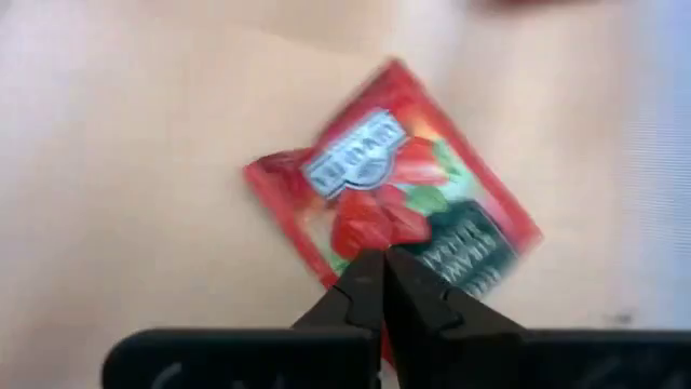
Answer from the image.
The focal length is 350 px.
Is my end effector aligned on the red tea packet inside 4 cm? Yes or no?

Yes

what's the forward distance to the red tea packet from the fingertips along the approach axis
Use a full sentence.

The remaining forward travel before the fingers are even with the red tea packet is 0.7 cm.

